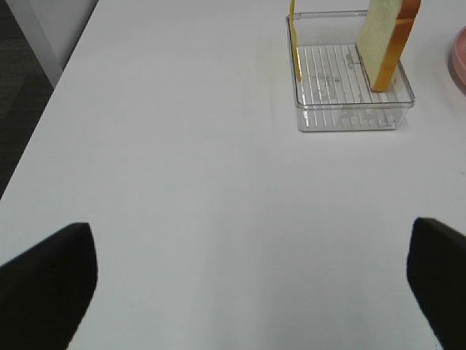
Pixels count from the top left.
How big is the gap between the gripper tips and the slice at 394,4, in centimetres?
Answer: 41.4 cm
